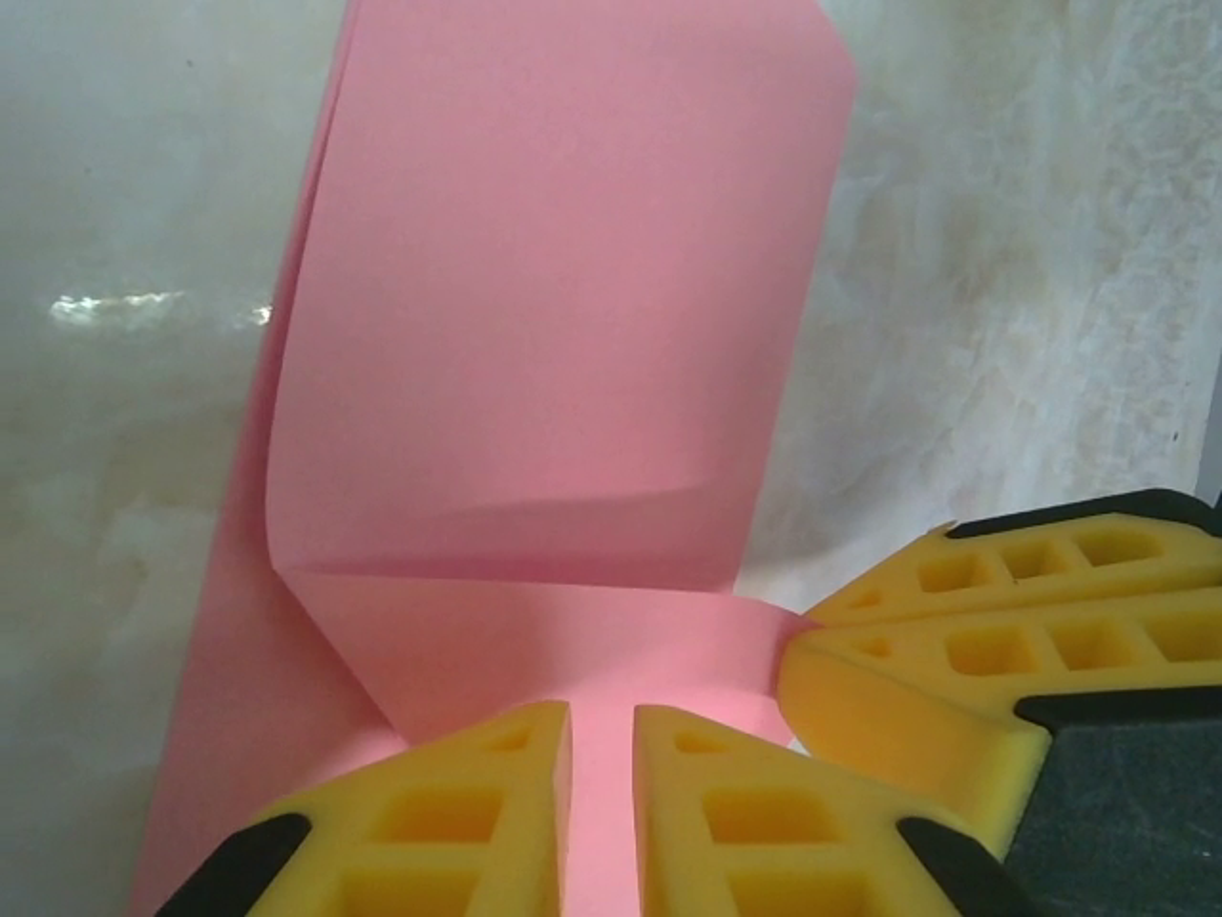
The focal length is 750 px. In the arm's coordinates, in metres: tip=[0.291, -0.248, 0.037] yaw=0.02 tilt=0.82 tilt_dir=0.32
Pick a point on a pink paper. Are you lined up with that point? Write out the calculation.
Pink paper: at (516, 396)
Going straight down, the gripper lands at: (495, 675)
Error right in the picture ≈ 0.006 m
Error up in the picture ≈ 0.040 m
Picture right, in the arm's axes = (cos(yaw), sin(yaw)) = (cos(0.02), sin(0.02)) = (1.000, 0.020)
Picture up, in the arm's axes = (-sin(yaw), cos(yaw)) = (-0.020, 1.000)
Move = error right × picture right + error up × picture up = 0.006 × (1.000, 0.020) + 0.040 × (-0.020, 1.000) = (0.005, 0.040) m
Target = tip + move = (0.291, -0.248) + (0.005, 0.040) = (0.296, -0.208) m
Length of the move = √(0.005² + 0.040²) = 0.040 m
Lined up (within 0.02 m)? 0.040 ≥ 0.02, so no
